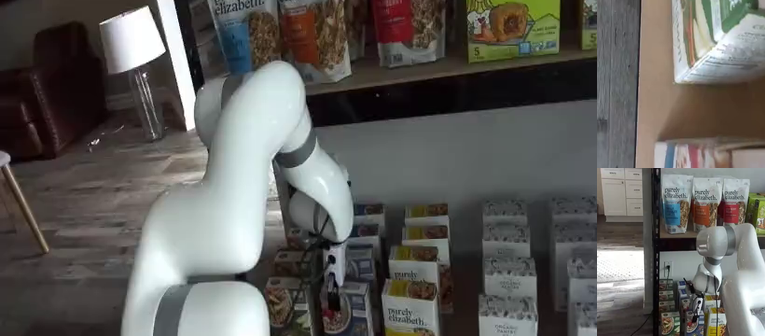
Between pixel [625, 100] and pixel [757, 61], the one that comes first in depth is pixel [757, 61].
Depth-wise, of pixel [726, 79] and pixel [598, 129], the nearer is pixel [726, 79].
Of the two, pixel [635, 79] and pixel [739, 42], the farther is pixel [635, 79].
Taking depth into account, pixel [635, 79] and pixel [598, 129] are 6 centimeters apart.
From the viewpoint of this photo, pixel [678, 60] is 30 centimeters away.
